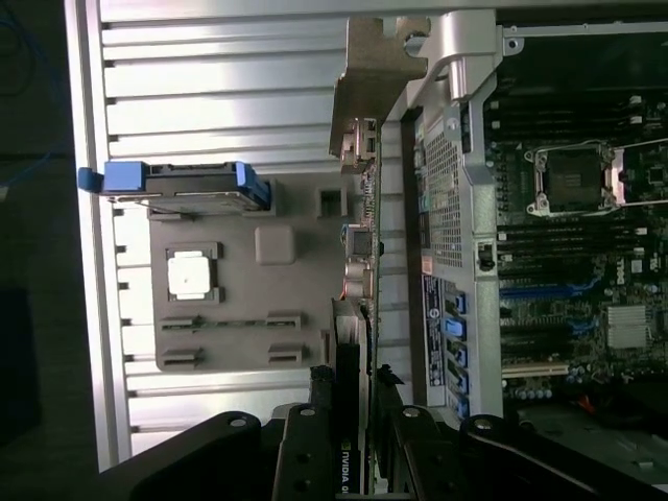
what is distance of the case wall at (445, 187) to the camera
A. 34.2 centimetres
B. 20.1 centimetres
A.
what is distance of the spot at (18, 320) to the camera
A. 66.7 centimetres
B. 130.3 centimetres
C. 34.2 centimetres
B.
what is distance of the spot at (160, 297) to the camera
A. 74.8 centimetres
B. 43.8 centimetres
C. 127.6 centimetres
B.
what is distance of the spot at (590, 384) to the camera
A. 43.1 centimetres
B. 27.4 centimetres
A.
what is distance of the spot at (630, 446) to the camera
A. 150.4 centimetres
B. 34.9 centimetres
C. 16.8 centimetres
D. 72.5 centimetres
B.
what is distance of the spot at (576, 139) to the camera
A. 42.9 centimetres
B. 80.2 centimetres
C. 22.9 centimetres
A.
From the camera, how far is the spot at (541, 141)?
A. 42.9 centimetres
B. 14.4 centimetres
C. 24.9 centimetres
A.
